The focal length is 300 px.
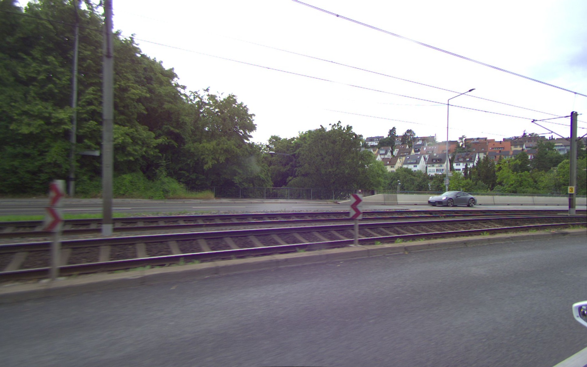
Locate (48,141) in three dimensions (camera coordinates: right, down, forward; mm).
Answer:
(-14990, -2577, 18225)

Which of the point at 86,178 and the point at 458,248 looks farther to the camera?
the point at 86,178

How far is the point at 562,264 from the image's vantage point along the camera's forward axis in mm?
5622

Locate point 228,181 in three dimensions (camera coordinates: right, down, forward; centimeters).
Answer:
(-585, -36, 2629)

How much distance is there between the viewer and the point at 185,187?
2566 cm

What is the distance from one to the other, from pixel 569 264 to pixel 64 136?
28.0 meters

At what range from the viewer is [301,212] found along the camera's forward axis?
43.9ft

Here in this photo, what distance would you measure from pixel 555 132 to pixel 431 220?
44.2ft

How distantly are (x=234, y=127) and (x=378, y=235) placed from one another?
21963 millimetres

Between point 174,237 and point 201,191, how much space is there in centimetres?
1671

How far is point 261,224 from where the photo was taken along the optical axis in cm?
923

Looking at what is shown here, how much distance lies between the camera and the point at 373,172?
31.9 m

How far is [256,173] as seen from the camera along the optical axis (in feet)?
92.4

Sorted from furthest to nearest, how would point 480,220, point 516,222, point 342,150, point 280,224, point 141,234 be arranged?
point 342,150 → point 480,220 → point 516,222 → point 280,224 → point 141,234

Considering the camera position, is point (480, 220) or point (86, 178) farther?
point (86, 178)

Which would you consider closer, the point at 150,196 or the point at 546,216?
the point at 546,216

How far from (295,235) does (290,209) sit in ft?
19.2

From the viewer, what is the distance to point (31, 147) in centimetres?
1795

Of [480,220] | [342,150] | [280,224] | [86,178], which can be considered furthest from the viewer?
[342,150]

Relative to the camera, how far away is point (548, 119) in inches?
794

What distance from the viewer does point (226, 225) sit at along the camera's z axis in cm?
843

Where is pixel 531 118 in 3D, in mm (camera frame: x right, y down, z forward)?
(15244, -4164, 19482)

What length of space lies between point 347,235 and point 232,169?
1787cm
